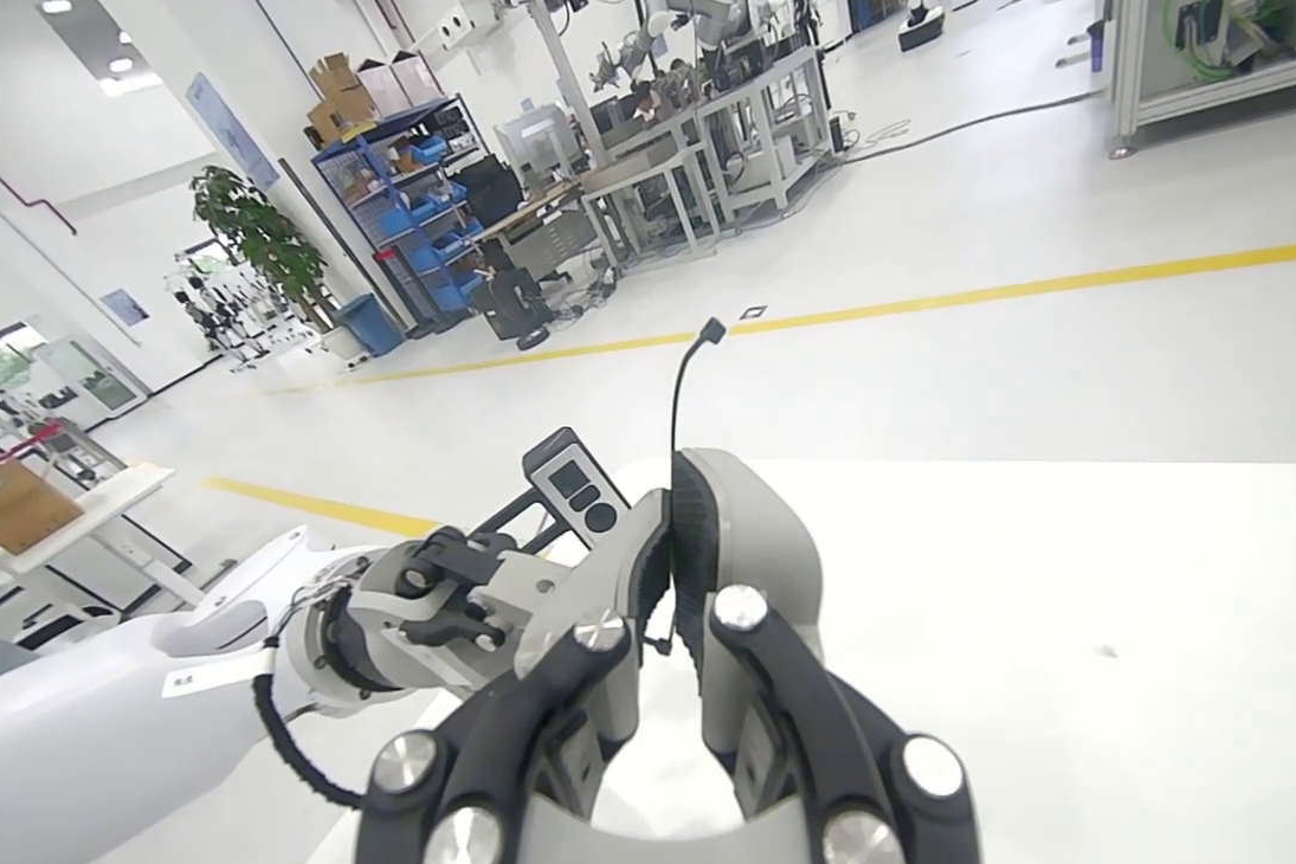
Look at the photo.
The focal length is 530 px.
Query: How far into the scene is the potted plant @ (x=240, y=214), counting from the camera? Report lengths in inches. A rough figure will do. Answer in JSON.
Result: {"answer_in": 173}
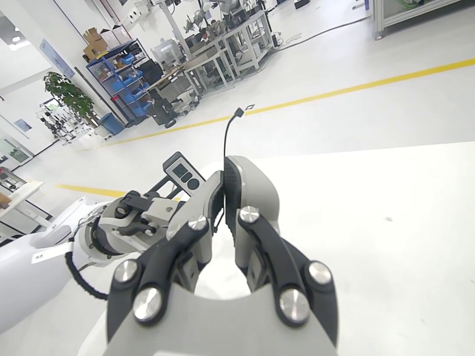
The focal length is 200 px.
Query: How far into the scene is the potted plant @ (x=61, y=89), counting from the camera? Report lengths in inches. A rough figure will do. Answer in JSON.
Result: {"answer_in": 176}
